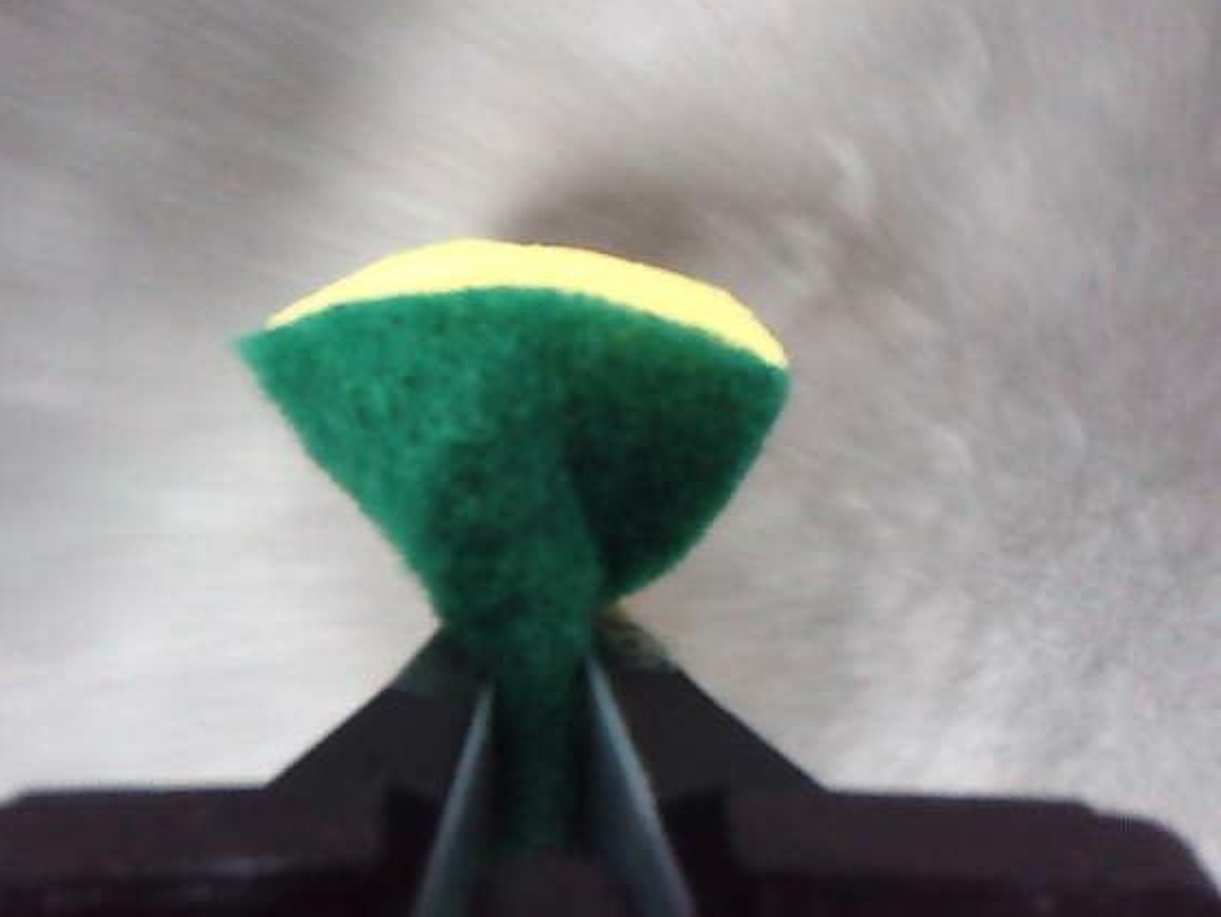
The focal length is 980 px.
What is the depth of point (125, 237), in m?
0.17
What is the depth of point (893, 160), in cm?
14.5
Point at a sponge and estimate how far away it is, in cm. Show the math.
Position in the image: (543, 416)
Edge pixels: (420, 577), (786, 380)
Apparent size = √((786 − 420)² + (577 − 380)²) = 416 px
Actual size ≈ 4.7 cm
Depth = focal length × actual size ÷ apparent size = 980 × 4.7 ÷ 416 = 11.1 cm
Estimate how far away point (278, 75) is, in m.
0.16
